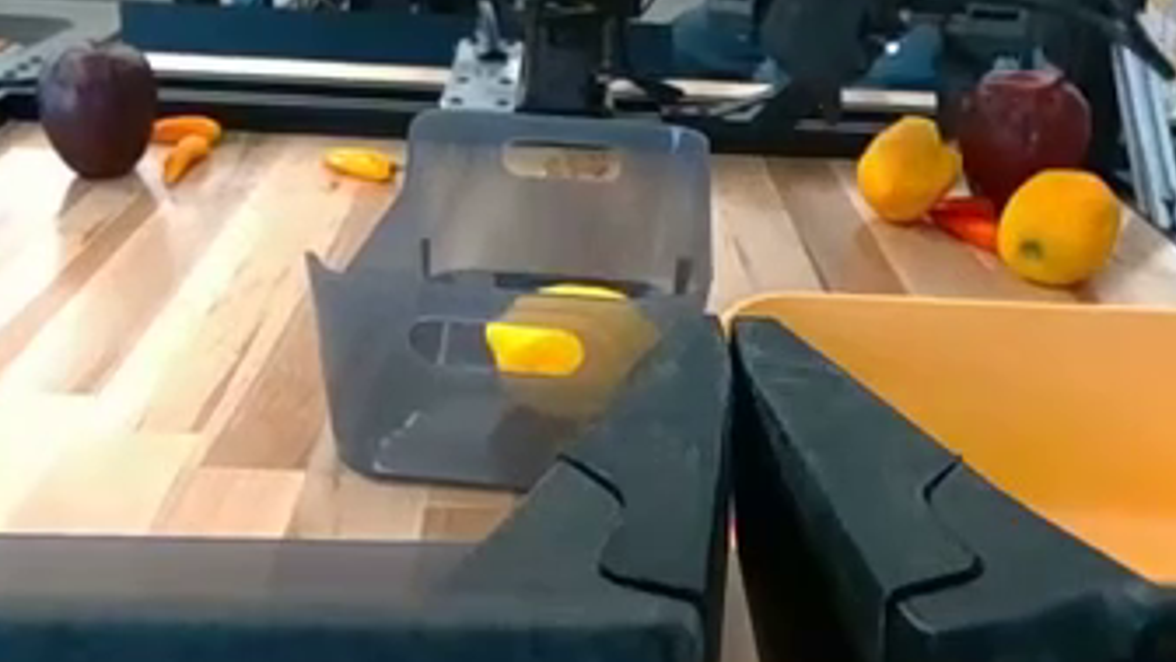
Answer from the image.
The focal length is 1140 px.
1. is the yellow oval fruit @ (1065, 215) thinner than 30 millimeters across
No
2. what is distance of the dark red round fruit @ (103, 92) to the camera
In millimeters, please. No need to be exact.
The depth is 639 millimeters.
3. How far does the yellow oval fruit @ (1065, 215) lie from the point of view of this shot, in millimeters? No need to be exact.
The yellow oval fruit @ (1065, 215) sits about 593 millimeters away.
